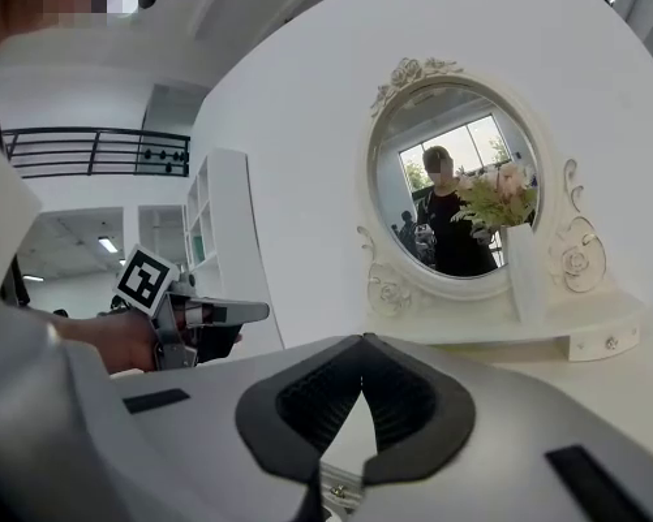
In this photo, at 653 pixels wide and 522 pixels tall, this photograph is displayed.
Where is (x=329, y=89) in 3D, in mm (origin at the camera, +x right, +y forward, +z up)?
(-18, 637, 698)

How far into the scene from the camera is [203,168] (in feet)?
3.761

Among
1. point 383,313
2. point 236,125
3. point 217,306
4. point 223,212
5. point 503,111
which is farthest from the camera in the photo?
point 236,125

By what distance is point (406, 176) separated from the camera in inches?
19.82

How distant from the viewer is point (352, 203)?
65.7 cm

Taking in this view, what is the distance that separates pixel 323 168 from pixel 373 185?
25.9 cm

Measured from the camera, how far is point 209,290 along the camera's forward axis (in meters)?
1.534

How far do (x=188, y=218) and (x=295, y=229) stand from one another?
117.6cm

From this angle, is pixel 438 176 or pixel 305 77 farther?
pixel 305 77

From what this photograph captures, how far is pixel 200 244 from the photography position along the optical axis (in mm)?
1460

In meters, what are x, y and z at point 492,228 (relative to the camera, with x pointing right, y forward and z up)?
(0.372, 0.346, 0.067)

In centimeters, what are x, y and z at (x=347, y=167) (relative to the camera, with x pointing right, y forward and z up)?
(6.6, 64.4, 33.1)

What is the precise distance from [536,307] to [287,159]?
1.044 m

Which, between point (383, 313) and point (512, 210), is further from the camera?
point (383, 313)

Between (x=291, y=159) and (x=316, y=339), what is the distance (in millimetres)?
859

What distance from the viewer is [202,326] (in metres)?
0.232

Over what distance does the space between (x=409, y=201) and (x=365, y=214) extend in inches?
5.52

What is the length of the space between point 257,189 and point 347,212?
2.276 feet

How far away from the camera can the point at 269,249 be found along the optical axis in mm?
1097

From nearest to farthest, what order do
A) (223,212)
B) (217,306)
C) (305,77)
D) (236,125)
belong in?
(217,306) → (305,77) → (223,212) → (236,125)

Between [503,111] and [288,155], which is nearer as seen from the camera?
[503,111]

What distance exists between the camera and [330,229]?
75.3cm

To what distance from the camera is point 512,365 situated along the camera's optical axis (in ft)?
0.957
